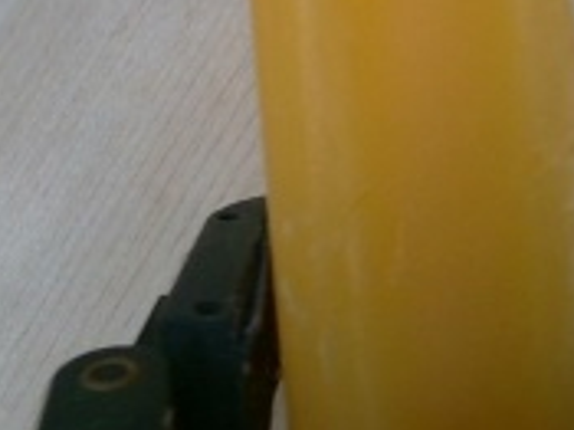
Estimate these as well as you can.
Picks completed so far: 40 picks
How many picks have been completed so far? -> 40 picks
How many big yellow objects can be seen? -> There is one big yellow object.
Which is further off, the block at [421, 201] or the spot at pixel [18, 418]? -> The spot at pixel [18, 418]
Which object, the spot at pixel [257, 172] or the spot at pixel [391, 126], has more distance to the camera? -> The spot at pixel [257, 172]
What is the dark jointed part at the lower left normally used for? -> It looks like a gripper finger, which is normally used for grasping and holding objects.
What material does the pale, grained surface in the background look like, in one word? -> Wood
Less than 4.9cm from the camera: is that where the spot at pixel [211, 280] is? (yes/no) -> No
